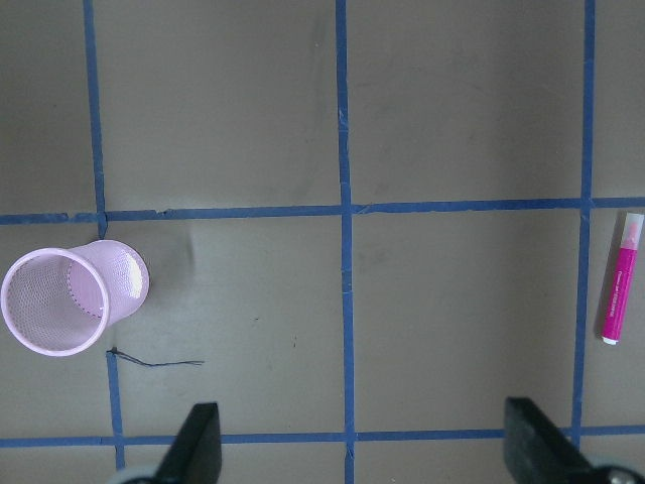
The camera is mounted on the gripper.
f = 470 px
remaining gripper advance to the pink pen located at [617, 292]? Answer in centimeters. About 30.9 centimeters.
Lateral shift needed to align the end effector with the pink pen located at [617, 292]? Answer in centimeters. 27.8 centimeters to the right, approximately.
